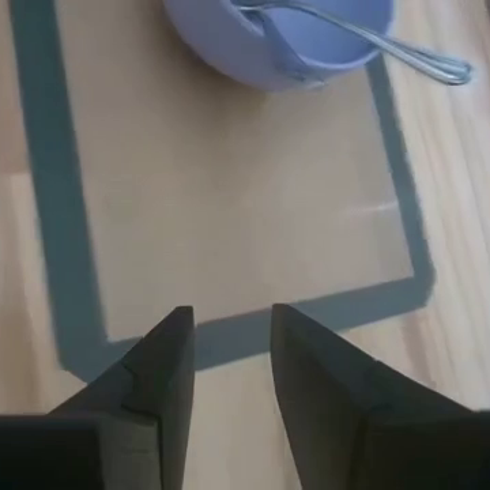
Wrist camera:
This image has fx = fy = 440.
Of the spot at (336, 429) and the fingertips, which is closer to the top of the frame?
The fingertips.
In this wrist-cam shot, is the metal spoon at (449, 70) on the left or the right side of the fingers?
Right.
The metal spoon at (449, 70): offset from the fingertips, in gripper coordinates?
Right 12.2 cm / up 6.2 cm / forward 15.0 cm.
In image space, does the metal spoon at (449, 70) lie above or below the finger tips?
Above.
